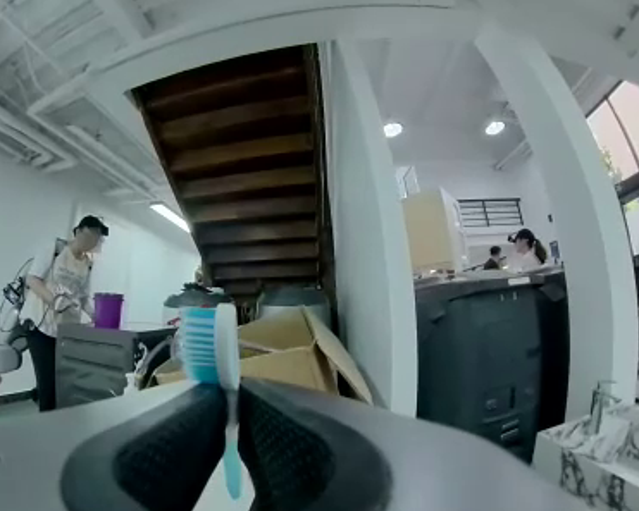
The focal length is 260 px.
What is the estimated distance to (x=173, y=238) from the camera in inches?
164.25

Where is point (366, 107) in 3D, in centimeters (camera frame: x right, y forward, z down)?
(24.5, 116.0, -68.2)

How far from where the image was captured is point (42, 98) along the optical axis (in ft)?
3.097

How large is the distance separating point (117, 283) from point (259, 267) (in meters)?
1.978

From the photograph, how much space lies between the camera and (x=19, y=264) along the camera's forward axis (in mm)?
1336

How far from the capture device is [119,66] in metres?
1.042

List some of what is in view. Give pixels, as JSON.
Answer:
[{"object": "toothbrush", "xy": [212, 344]}]

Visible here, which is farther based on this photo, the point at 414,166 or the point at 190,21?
the point at 414,166

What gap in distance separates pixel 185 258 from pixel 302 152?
3716 mm

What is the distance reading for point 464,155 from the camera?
6868 millimetres

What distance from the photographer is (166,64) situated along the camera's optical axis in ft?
3.811

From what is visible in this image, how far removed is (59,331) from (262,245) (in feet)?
6.638

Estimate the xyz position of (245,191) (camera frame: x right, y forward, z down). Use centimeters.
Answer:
(-61.3, 212.0, -55.1)

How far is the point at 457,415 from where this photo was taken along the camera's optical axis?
952mm

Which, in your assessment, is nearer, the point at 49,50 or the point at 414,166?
the point at 49,50

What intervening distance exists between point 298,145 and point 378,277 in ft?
4.135

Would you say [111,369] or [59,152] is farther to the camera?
[59,152]

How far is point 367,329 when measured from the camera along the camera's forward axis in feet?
4.450
